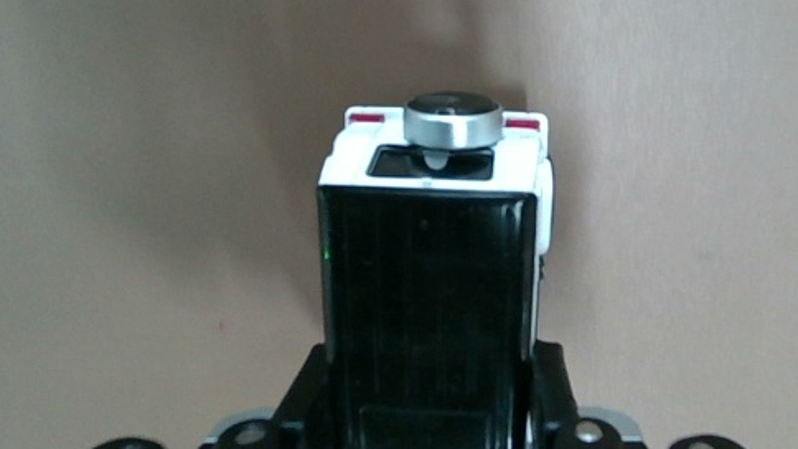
- depth of the white jeep toy
(A) 7.3 inches (B) 3.3 inches (C) 2.2 inches (D) 4.9 inches
- D
- i need the depth for the silver disc
(A) 8.9 inches (B) 5.0 inches
- B
- Can you estimate how long the silver disc is?
(A) 1.5 inches (B) 0.8 inches
- B
